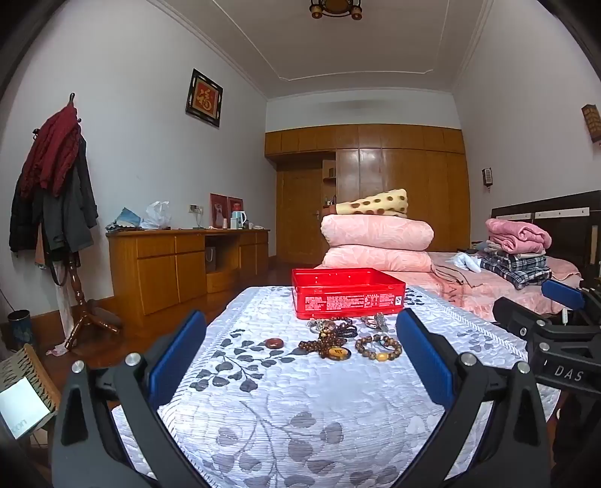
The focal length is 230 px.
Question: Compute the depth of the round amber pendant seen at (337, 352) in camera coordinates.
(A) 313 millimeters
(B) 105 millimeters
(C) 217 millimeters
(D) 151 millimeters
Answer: (A)

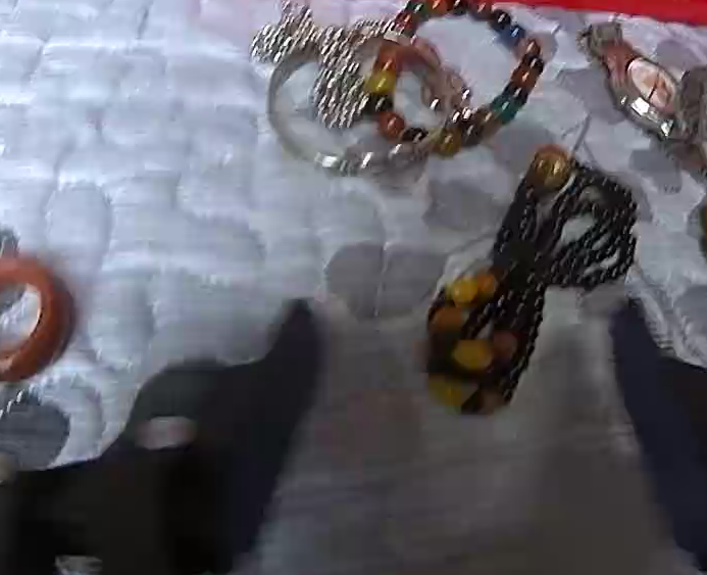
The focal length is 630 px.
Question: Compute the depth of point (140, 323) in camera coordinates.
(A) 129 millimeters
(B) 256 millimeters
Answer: (A)

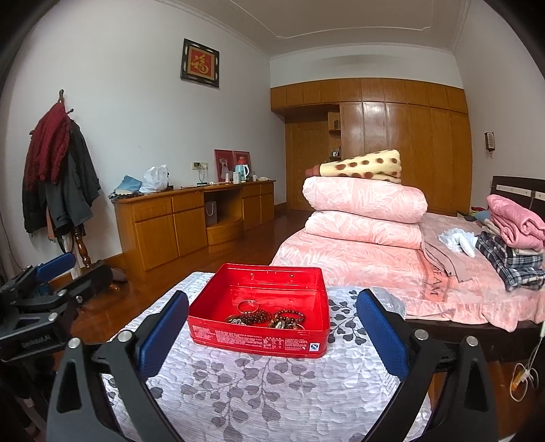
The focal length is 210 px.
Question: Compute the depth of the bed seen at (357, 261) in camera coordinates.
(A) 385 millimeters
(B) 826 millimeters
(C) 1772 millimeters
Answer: (B)

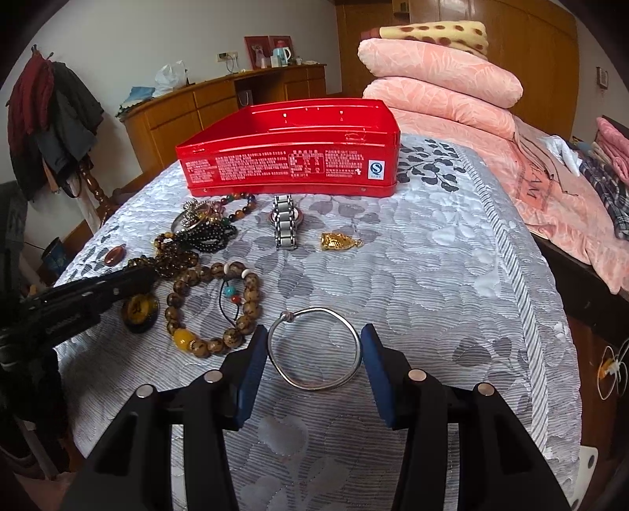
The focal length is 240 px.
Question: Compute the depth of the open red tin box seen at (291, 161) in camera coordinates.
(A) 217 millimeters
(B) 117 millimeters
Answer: (A)

